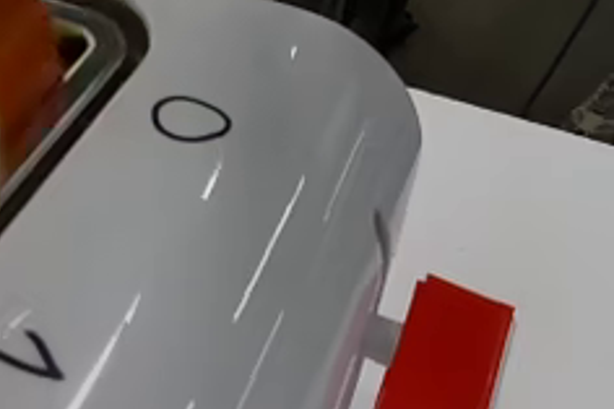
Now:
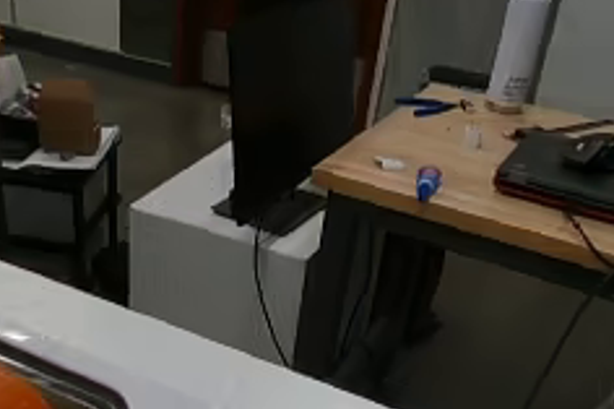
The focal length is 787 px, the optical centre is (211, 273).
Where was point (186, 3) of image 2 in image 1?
out of view
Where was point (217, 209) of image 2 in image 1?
out of view
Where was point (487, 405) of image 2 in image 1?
hidden
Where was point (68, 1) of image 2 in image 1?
out of view
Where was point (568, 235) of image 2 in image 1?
out of view
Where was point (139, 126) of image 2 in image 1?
out of view
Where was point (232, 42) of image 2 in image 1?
out of view
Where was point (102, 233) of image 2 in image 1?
out of view
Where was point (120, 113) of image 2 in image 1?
out of view
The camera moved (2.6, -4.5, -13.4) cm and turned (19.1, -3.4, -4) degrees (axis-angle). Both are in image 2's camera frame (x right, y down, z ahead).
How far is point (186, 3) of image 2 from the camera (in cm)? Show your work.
Match in image 1: out of view, so can't triangulate
Depth by eye ≈ 370.9 cm
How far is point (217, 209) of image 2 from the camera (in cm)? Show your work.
Match in image 1: out of view, so can't triangulate
Depth by eye ≈ 151.0 cm
